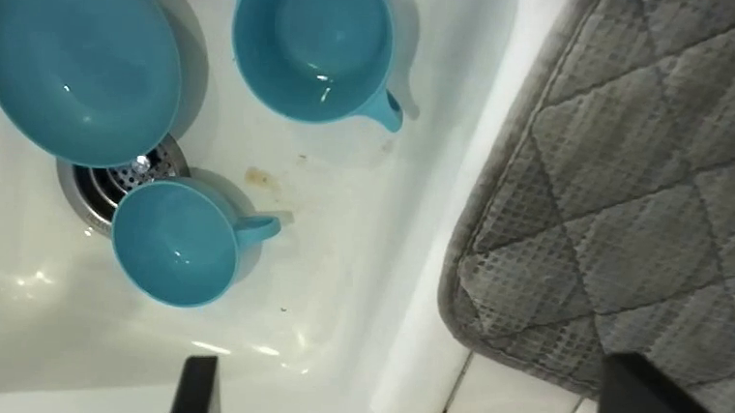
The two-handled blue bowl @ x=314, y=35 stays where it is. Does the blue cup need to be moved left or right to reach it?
right

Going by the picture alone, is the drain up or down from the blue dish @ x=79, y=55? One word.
down

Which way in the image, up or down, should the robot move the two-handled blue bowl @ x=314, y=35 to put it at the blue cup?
down

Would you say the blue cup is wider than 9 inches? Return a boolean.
false

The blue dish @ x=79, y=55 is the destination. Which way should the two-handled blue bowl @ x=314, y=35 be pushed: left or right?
left

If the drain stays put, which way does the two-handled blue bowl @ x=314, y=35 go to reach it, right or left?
left

